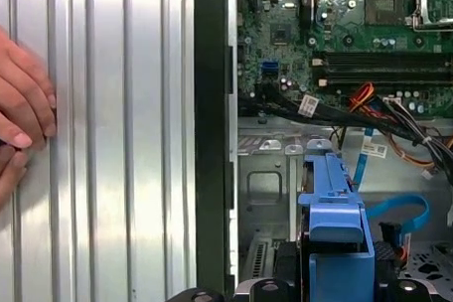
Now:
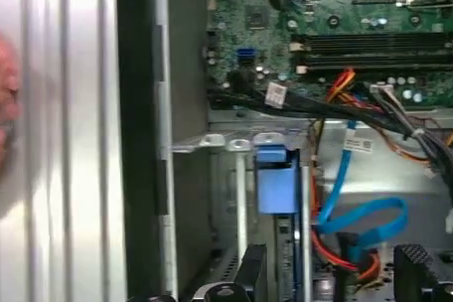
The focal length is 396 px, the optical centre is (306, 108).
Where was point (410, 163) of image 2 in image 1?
[411, 166]
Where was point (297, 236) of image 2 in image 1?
hidden
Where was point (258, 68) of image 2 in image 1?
[282, 79]
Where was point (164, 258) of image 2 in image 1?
[228, 247]
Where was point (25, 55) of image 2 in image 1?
[52, 61]
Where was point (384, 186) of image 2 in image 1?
[387, 186]
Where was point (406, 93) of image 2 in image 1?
[411, 105]
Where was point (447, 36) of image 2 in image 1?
[447, 56]
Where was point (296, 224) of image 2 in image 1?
hidden
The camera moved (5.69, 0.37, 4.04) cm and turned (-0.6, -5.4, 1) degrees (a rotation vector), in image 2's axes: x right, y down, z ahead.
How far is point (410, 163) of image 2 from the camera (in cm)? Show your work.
In image 1: (411, 166)
Lens distortion: small
With the camera's turn undone = (411, 166) rotated by (0.6, 5.4, -1) degrees = (453, 161)
Shift in x = 453 - 410 = 43 px
Pixels from centre = 453 - 306 = 147 px
Depth = (focal length * move right - pixels from centre * move ahead) / shift = (396 * 5.69 - 147 * 4.04) / 43 = (2253.24 - 593.88) / 43 = 1659.36 / 43 = 38.6 cm
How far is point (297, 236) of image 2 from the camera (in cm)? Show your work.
In image 1: hidden, so can't triangulate
Depth by eye: about 24.5 cm
